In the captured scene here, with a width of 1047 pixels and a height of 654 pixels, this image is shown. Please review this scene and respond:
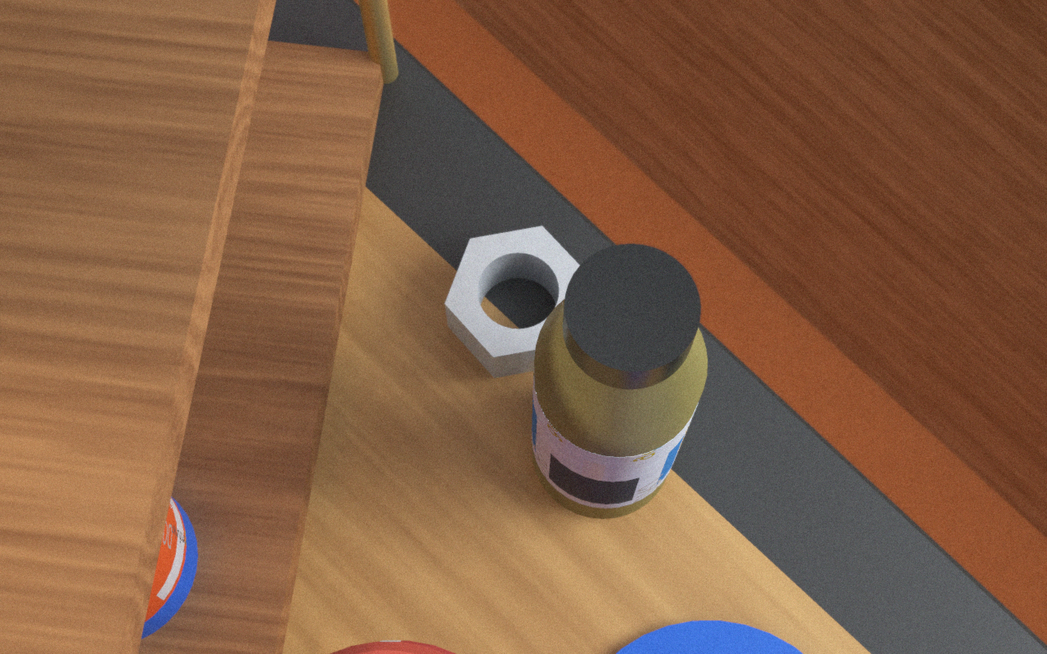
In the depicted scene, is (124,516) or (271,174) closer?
(124,516)

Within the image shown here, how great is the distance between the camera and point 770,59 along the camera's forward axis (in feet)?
3.344

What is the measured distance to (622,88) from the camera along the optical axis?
4.093 feet

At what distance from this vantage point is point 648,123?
1257 millimetres

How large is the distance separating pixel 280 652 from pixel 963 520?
951 mm

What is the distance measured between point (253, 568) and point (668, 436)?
0.433 ft

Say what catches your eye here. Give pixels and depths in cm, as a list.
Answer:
- bottle (617, 381): 31.0 cm

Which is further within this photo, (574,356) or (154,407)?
(574,356)

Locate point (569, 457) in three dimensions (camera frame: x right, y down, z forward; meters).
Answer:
(0.012, 0.034, 0.361)

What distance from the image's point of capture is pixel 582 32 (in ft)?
4.034

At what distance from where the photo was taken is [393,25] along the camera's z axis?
55.03 inches

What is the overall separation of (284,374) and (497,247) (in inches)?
2.91

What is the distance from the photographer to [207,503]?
404 mm

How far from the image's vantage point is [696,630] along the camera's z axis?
40.1 centimetres

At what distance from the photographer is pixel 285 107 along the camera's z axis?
1.469 feet

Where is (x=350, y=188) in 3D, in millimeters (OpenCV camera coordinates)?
(-54, -43, 438)

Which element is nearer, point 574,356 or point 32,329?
point 32,329

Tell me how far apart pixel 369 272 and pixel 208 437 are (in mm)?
73
